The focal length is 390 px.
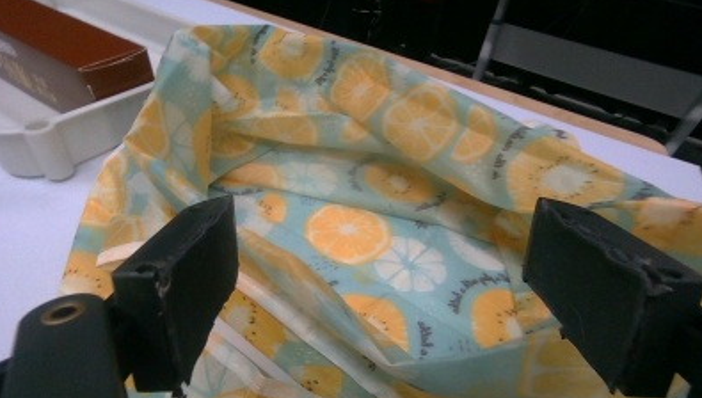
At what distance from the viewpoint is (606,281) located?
0.071 meters

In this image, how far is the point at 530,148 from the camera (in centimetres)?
19.1

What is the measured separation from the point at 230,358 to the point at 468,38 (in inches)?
83.70

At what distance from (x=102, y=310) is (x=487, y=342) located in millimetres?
182

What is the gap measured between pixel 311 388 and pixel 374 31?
6.950 ft

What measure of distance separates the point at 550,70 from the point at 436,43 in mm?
627

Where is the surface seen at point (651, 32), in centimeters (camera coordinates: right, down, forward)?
(111.5, -61.8, 145.8)

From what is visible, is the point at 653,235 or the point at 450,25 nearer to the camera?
the point at 653,235

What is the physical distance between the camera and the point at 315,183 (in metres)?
0.259

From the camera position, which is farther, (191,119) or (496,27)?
(496,27)

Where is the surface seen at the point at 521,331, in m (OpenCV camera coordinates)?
(0.089, 0.069, 0.202)

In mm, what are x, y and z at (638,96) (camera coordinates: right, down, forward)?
(1105, -393, 1502)

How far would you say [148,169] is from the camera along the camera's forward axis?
0.490 ft

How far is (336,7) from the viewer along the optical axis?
6.350 feet

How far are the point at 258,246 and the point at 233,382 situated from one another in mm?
54

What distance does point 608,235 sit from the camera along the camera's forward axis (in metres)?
0.078

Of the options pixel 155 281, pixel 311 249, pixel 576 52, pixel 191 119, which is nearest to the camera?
pixel 155 281

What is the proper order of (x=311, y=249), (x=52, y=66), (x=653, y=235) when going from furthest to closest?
(x=52, y=66) > (x=311, y=249) > (x=653, y=235)

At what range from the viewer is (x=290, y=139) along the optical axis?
0.894 ft

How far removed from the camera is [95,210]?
0.691 feet

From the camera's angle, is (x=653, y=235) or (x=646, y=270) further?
(x=653, y=235)

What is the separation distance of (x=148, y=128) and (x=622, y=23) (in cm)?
184.6

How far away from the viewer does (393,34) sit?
204.6cm
